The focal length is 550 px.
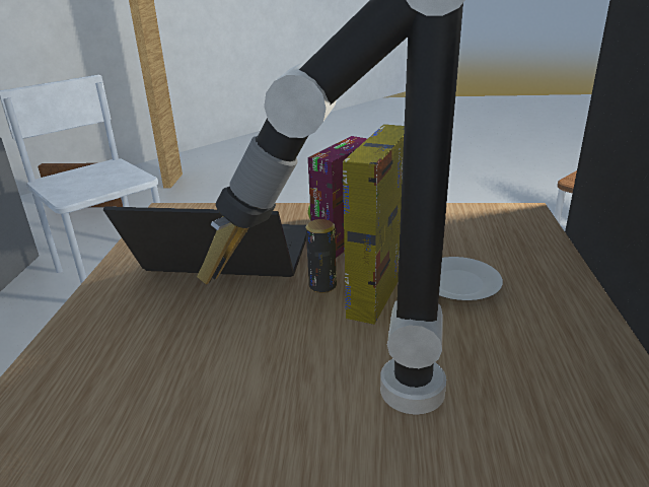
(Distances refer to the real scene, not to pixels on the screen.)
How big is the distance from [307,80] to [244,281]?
571 mm

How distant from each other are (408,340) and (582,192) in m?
0.810

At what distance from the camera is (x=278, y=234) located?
97.8 cm

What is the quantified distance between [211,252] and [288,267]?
34.5 centimetres

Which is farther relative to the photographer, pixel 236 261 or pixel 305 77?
pixel 236 261

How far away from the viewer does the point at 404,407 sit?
2.475 ft

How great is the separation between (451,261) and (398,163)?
280mm

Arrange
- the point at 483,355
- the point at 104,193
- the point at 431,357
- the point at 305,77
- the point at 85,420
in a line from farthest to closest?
the point at 104,193, the point at 483,355, the point at 85,420, the point at 431,357, the point at 305,77

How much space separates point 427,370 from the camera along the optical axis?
75.0 centimetres

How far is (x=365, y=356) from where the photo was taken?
2.862ft

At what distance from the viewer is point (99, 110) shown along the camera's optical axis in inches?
97.88

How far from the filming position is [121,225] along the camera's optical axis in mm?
1007

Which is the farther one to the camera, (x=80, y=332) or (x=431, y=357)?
(x=80, y=332)

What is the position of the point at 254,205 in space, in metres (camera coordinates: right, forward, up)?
(-0.087, 0.679, 0.047)

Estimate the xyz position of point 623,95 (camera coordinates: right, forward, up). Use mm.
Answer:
(594, 1089, 294)

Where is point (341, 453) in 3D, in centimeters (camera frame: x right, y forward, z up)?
(2.2, 70.7, -27.0)

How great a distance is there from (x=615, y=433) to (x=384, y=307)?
40.6 centimetres

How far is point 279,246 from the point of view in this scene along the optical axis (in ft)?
3.305

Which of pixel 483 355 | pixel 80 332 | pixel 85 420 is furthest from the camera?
pixel 80 332

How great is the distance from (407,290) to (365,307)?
252 millimetres

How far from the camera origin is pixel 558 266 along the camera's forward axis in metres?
1.096

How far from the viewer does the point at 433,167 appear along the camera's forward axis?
0.607 metres
